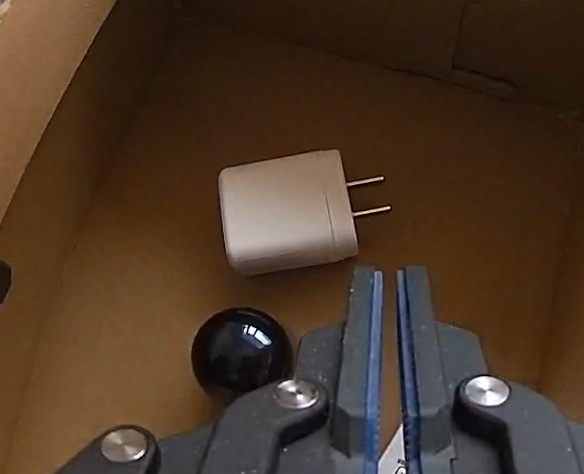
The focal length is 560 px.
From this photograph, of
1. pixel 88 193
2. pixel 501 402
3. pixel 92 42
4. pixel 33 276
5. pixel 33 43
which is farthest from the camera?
pixel 88 193

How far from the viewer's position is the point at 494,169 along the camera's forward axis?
0.752 ft

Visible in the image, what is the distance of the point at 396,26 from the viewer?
0.219m

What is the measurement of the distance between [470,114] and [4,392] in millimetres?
245

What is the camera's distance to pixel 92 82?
214 mm

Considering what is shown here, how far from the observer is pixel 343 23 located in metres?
0.230

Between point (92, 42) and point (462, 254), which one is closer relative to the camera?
point (92, 42)

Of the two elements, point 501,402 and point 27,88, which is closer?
point 501,402

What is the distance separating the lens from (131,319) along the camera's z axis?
0.781 feet

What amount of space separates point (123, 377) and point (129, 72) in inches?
5.27

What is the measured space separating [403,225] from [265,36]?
0.114 meters

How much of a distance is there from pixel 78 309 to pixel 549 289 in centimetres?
20.6

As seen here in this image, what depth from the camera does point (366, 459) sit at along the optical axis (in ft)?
0.252

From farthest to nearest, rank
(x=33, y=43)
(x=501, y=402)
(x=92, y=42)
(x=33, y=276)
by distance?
(x=33, y=276) > (x=92, y=42) > (x=33, y=43) > (x=501, y=402)

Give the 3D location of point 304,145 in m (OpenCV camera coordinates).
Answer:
(0.005, -0.040, 0.245)

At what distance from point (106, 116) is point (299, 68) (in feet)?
0.304

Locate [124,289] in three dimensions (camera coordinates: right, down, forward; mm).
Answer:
(-75, 25, 242)

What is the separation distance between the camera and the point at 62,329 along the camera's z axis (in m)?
0.242

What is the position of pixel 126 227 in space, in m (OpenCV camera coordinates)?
(-0.076, -0.003, 0.248)

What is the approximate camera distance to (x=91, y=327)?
0.787 ft

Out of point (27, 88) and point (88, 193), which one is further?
point (88, 193)

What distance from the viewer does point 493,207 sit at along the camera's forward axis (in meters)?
0.226

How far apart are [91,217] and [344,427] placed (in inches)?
7.94
